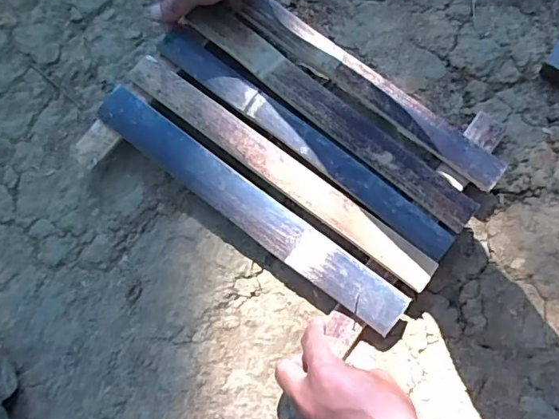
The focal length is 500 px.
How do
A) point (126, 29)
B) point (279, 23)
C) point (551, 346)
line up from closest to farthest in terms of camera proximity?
point (551, 346) < point (279, 23) < point (126, 29)

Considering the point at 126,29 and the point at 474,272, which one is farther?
the point at 126,29

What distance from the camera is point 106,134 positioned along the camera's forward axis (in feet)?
1.68

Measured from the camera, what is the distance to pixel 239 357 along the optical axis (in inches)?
18.87

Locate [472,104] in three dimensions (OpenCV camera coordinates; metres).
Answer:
(0.210, -0.115, 0.528)

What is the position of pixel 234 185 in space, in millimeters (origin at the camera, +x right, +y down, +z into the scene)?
(-43, -23, 487)

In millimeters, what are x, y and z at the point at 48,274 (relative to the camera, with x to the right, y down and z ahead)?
(-228, 64, 520)

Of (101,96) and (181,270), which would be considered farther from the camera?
(101,96)

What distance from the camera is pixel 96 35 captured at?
0.57 metres

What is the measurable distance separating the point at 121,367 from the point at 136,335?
0.03 meters

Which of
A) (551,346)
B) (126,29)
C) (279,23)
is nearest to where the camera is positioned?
(551,346)

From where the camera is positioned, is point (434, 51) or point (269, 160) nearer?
point (269, 160)

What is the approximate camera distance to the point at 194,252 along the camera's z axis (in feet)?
1.66

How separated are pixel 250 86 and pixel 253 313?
22.3 cm

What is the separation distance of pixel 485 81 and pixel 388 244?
225 millimetres

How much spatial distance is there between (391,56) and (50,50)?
0.39 meters

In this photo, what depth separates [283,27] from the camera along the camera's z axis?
512 millimetres

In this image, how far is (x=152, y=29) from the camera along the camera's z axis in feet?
1.85

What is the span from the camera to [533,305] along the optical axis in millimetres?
470

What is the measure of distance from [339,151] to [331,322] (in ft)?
0.54

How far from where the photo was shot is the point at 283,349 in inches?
18.80

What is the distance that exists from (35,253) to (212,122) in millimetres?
223

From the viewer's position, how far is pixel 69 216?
53.0 centimetres
